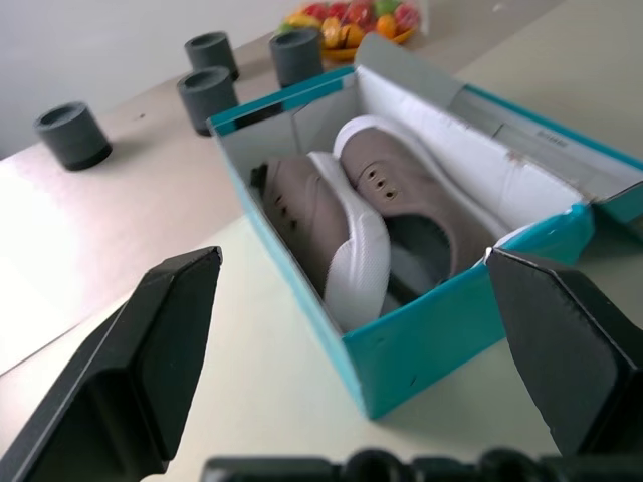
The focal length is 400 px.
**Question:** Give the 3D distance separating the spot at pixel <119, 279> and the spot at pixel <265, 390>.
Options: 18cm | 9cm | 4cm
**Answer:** 18cm

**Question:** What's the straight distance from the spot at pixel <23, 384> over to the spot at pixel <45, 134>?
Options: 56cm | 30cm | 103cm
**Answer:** 30cm

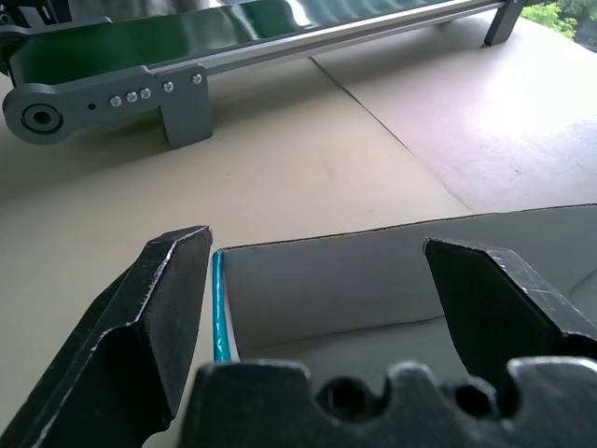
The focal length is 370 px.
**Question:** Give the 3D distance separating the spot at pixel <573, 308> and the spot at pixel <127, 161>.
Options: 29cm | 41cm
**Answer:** 29cm

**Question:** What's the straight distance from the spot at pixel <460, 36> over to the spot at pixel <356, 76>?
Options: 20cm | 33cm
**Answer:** 20cm

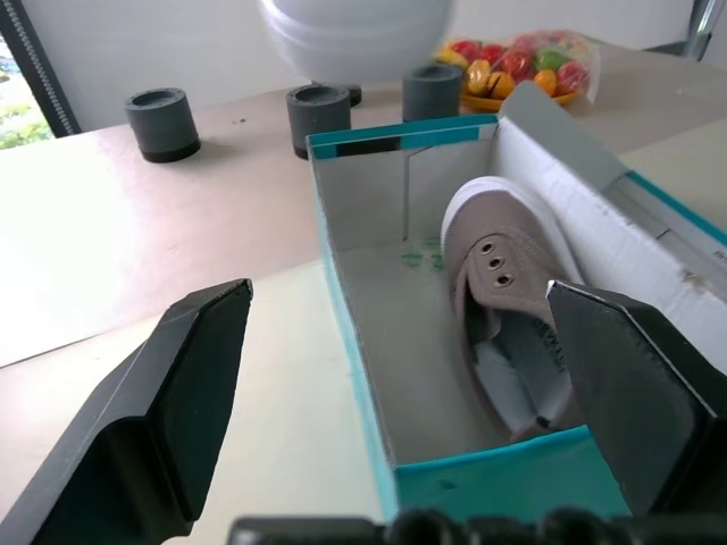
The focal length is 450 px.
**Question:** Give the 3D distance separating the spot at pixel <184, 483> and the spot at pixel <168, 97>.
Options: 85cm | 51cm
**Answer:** 51cm

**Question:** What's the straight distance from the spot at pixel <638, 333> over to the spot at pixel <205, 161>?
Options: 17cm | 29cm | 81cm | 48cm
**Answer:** 48cm

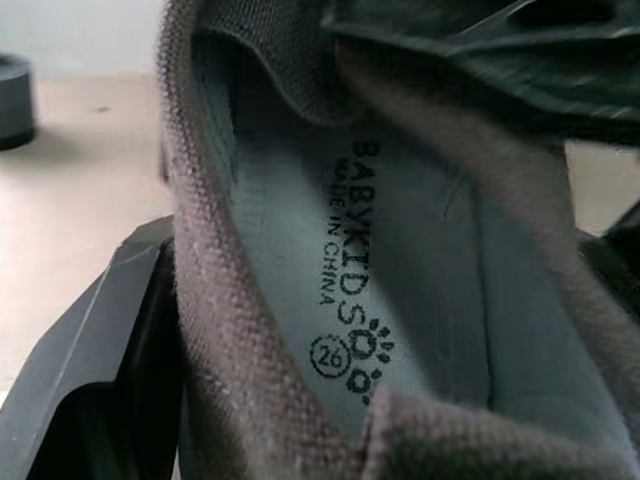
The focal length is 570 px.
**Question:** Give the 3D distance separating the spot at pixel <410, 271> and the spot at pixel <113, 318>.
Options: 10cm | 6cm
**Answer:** 6cm

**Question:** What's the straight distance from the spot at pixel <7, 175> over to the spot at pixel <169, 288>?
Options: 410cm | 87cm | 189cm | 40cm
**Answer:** 40cm

